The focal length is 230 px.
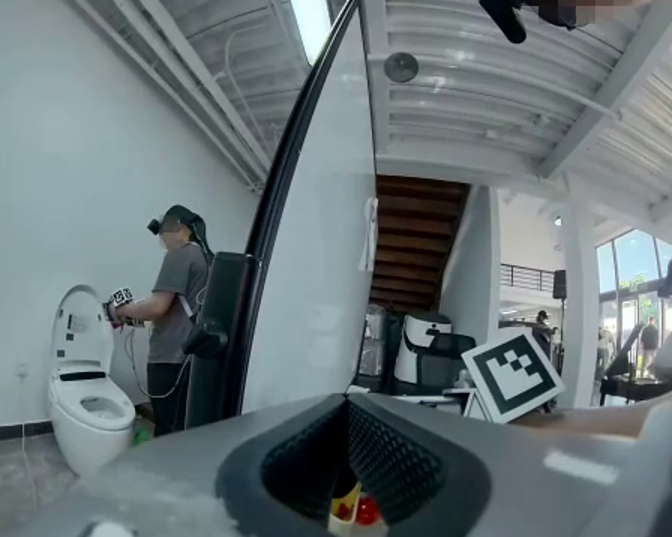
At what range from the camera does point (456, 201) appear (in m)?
2.414

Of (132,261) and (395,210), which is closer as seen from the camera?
(132,261)

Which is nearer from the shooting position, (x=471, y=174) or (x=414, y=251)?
(x=471, y=174)

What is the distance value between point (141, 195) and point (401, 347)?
295.0 cm

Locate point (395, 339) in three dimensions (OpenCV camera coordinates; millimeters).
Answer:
(782, 939, 2848)

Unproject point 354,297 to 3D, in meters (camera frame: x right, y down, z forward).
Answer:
(0.062, 0.096, 0.735)

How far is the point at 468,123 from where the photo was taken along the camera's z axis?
1.614m

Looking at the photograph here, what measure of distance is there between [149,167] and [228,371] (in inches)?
84.10

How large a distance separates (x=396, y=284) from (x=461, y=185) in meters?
1.698

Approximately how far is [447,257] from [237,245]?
2.712 m

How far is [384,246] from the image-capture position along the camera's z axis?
9.935 ft

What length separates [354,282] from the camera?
0.689m

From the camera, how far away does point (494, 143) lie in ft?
5.607

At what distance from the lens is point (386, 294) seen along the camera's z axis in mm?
3528

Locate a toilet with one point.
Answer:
(92, 390)

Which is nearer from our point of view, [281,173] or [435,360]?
[281,173]

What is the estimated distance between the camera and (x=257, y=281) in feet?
0.471

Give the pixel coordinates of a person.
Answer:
[173,296]

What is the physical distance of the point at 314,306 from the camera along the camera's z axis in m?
0.313
